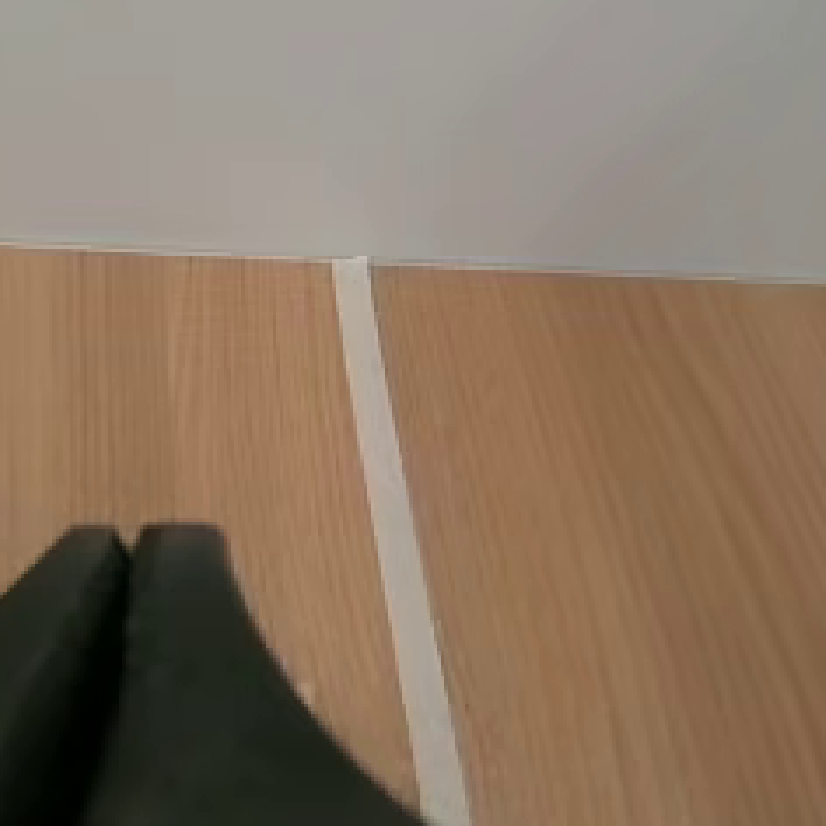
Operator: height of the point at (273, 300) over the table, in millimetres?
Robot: roughly 0 mm
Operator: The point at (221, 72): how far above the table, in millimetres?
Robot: roughly 75 mm
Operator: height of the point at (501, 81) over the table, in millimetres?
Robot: roughly 80 mm
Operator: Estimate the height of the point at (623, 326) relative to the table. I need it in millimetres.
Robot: roughly 0 mm
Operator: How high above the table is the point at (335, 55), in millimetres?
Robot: roughly 84 mm
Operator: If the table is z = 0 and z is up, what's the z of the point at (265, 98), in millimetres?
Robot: roughly 66 mm
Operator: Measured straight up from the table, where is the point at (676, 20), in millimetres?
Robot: roughly 107 mm
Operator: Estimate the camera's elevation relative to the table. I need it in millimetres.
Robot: roughly 324 mm
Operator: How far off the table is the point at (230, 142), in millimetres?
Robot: roughly 48 mm
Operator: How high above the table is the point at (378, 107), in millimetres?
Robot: roughly 65 mm
